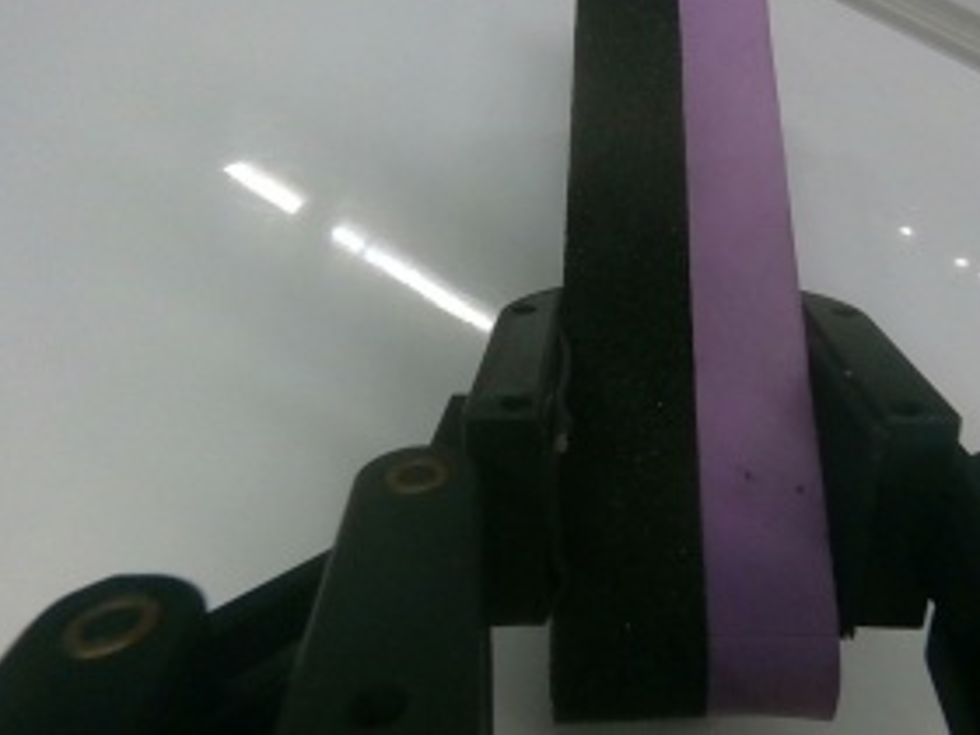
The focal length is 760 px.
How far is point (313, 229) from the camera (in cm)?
14.6
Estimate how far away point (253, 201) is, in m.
0.146
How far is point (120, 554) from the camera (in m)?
0.118
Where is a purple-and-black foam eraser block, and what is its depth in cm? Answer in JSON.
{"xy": [698, 621], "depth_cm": 7.8}
